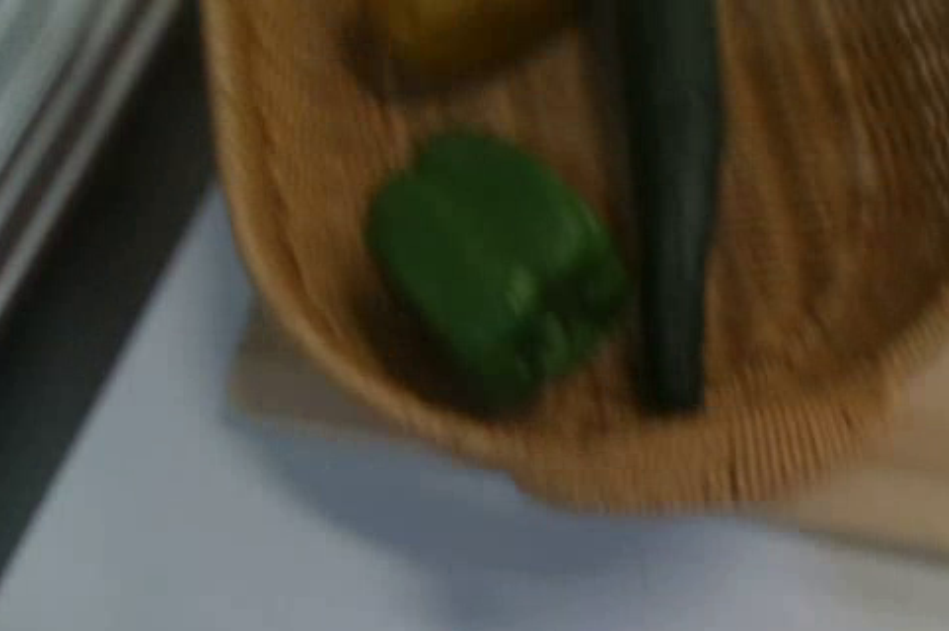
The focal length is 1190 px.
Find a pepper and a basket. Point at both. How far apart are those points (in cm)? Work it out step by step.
Pepper: pixel (498, 263), depth ≈ 37.2 cm
Basket: pixel (831, 440), depth ≈ 34.6 cm
Offset across the image ≈ 11.2 cm
Depth offset = 37.2 − 34.6 = 2.6 cm
Total distance = √(offset across the image² + depth offset²) = √(11.2² + 2.6²) = 11.5 cm
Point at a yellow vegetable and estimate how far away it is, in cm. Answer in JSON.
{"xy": [446, 26], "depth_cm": 43.2}
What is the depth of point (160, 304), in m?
0.48
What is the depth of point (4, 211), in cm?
47.7
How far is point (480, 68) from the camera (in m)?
0.46
